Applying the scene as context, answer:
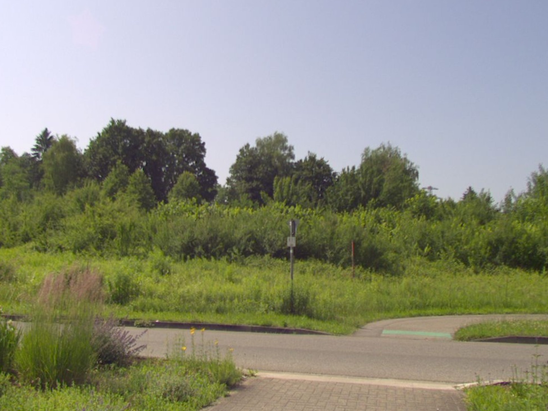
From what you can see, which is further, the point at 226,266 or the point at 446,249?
the point at 446,249

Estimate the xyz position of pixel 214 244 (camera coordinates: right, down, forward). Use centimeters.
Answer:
(-282, 177, 2608)

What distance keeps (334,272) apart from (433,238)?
7370 millimetres

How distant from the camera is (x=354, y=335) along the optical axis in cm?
1247

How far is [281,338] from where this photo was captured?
37.6 feet

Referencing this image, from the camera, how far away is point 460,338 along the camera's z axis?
462 inches

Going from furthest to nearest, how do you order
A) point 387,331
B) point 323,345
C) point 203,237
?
point 203,237 > point 387,331 > point 323,345

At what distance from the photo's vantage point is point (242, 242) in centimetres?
2615

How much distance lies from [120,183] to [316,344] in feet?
232

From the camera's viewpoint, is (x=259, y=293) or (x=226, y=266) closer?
(x=259, y=293)

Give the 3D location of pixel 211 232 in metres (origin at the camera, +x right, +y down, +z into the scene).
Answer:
(-2.95, 1.21, 25.88)

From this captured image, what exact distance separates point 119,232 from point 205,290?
13131mm

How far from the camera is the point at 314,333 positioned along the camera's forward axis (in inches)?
483

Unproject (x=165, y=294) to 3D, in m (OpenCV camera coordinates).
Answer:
(-3.13, 2.48, 15.85)

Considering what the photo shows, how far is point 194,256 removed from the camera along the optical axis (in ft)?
83.0

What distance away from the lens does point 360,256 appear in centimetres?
2521

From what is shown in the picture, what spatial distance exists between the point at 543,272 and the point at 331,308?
16.1 m

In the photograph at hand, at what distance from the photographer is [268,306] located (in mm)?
14792

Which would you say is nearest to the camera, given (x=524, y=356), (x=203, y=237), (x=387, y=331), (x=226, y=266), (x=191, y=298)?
(x=524, y=356)

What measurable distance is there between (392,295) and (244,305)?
23.4 ft

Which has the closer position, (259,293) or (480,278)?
(259,293)

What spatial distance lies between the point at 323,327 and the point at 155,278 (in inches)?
306

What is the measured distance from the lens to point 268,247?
25.8 m
